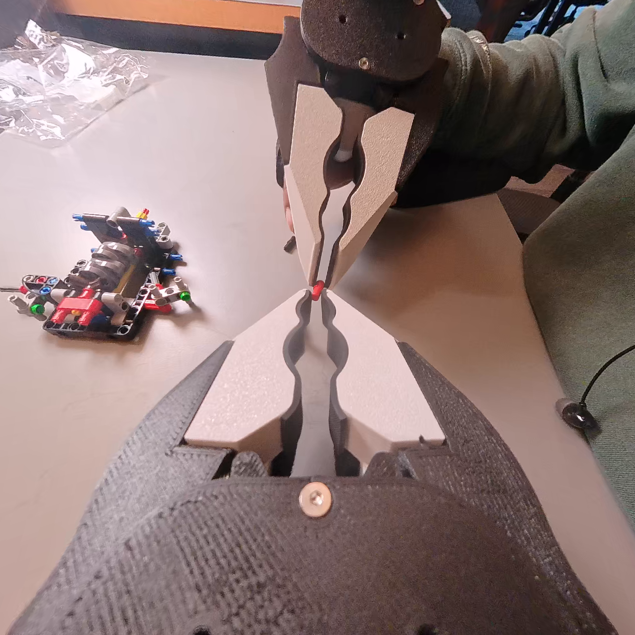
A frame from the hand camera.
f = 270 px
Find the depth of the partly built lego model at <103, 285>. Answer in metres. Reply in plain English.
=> The distance between the lens and the partly built lego model at <103, 285> is 0.173 metres.
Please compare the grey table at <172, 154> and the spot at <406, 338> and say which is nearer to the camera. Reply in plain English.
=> In the depth comparison of the grey table at <172, 154> and the spot at <406, 338>, the closer one is the spot at <406, 338>.
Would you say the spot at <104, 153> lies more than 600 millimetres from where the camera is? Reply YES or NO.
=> NO.
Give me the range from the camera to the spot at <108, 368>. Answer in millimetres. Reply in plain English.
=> The spot at <108, 368> is at a depth of 172 millimetres.
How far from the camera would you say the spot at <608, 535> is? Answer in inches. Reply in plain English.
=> The distance from the camera to the spot at <608, 535> is 5.5 inches.
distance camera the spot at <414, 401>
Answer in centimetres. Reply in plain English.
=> The spot at <414, 401> has a depth from the camera of 7.4 centimetres.
